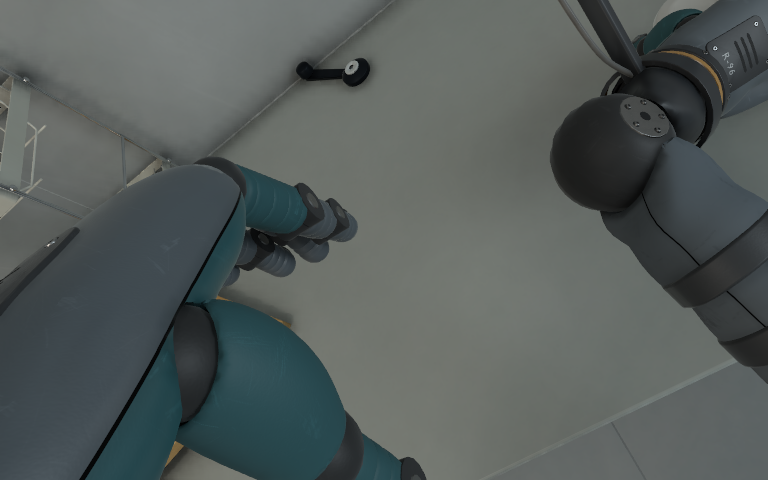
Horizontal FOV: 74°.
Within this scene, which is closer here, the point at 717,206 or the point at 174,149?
the point at 717,206

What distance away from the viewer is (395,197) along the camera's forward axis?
57.2cm

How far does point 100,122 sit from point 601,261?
0.64 m

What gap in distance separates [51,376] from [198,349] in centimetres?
2.5

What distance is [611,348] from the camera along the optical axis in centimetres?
40.2

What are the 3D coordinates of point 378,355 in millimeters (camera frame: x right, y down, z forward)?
(-6, 116, 510)

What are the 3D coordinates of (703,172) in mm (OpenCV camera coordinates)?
(152, -32, 242)

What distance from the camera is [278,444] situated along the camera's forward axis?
0.10m

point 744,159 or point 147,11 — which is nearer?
point 744,159

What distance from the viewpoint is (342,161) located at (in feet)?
2.09

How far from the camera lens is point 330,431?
0.366ft

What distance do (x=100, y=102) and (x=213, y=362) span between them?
2.318ft

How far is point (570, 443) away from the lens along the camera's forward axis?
111.3cm

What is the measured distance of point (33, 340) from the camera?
0.243 feet

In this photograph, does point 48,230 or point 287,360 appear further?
point 48,230

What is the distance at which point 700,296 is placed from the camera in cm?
24.1

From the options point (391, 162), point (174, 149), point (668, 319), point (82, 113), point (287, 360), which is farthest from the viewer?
point (174, 149)

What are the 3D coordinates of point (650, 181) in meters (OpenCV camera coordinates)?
(0.130, -0.029, 0.249)

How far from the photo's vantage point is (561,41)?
1.740 ft

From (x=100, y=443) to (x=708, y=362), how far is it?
40.6 cm

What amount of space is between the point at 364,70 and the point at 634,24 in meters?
0.32

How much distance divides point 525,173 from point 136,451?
1.531ft

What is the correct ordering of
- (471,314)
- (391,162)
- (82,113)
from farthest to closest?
(82,113), (391,162), (471,314)
